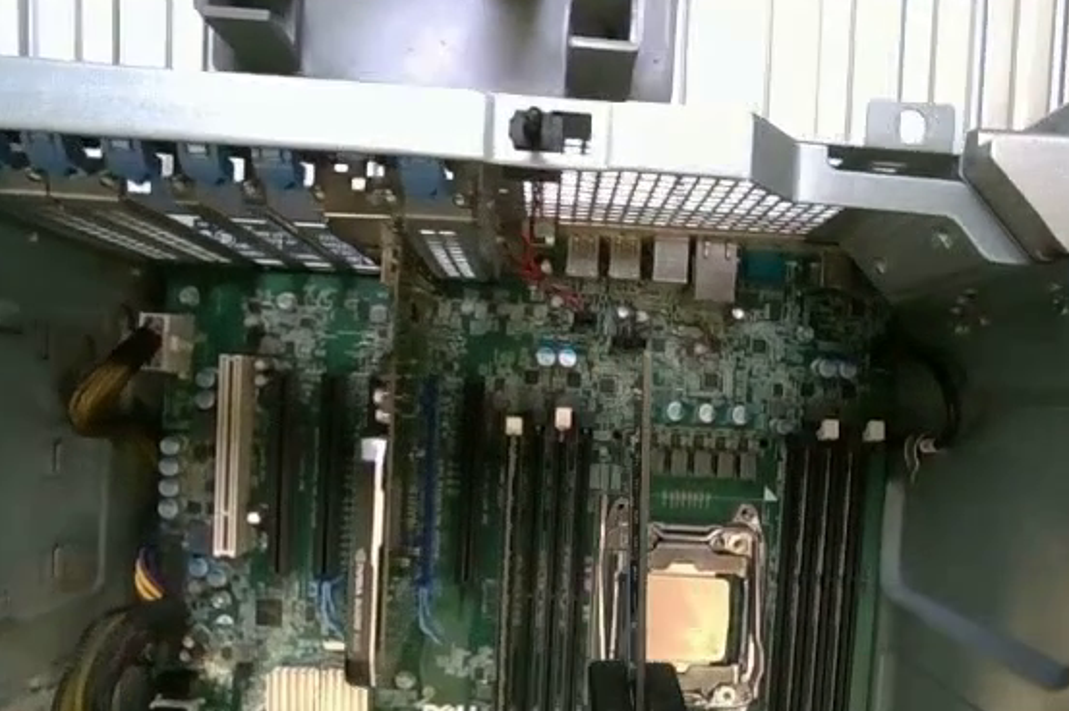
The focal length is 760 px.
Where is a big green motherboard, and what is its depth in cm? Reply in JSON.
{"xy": [414, 466], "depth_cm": 29.9}
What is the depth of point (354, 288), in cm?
33.1
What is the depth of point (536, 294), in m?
0.334
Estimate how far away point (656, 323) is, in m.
0.337
